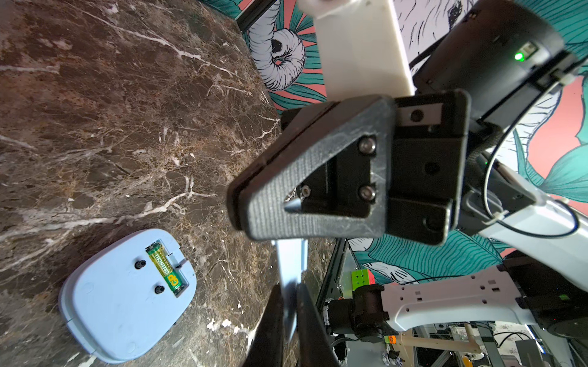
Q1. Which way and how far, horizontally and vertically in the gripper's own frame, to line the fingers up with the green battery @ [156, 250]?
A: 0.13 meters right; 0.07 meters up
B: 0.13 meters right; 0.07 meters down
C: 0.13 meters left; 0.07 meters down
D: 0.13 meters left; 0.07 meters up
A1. C

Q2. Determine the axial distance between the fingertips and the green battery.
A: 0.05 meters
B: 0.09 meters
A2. B

